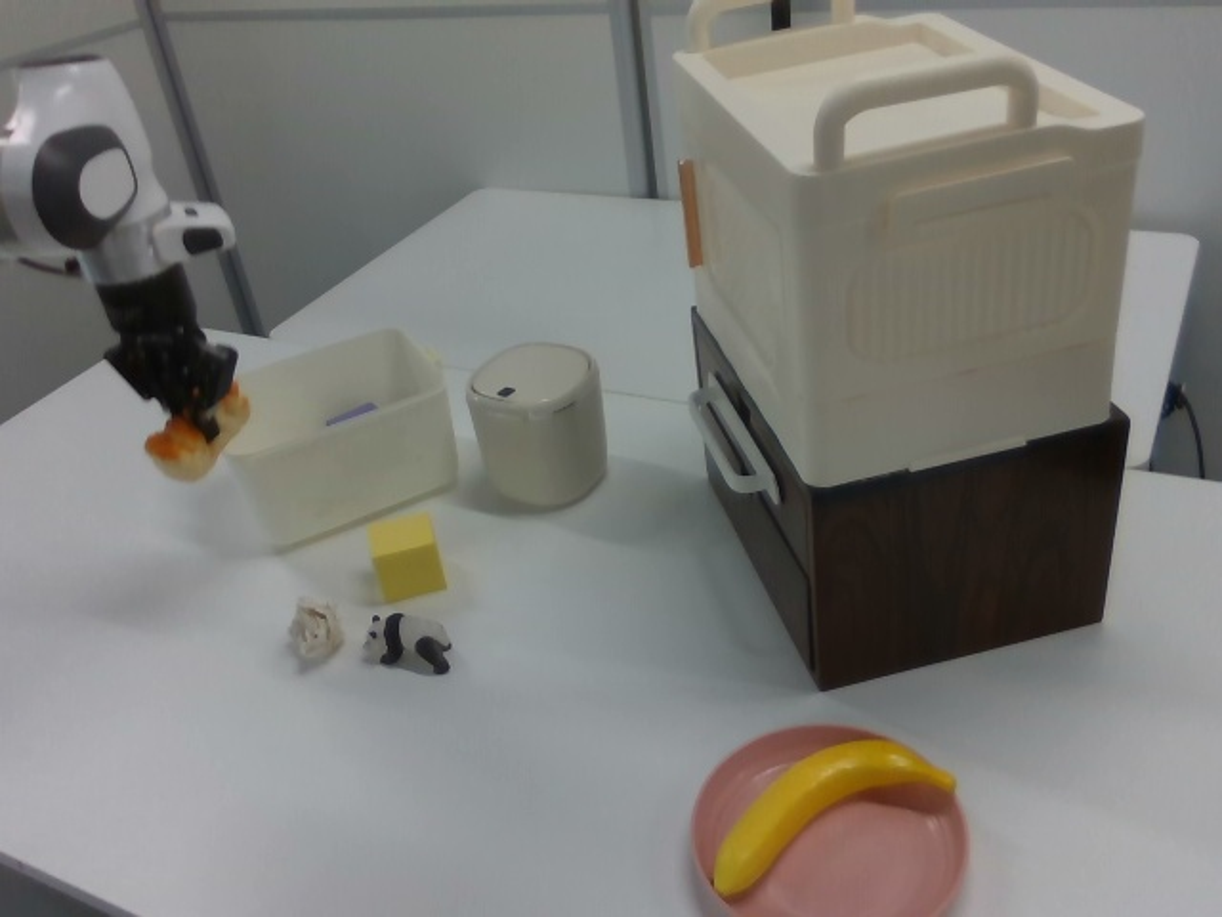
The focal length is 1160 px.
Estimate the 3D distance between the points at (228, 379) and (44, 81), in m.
0.294
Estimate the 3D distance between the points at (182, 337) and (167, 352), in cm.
2.2
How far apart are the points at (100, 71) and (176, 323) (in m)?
0.216
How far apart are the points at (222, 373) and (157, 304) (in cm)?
8.3
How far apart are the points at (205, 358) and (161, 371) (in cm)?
5.2
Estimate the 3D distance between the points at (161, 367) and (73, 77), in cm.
27.1
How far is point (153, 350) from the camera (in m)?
1.052
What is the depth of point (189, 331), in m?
1.033
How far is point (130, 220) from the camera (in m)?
0.957
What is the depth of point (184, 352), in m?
1.040
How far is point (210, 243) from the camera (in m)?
1.003
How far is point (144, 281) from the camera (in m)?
1.013
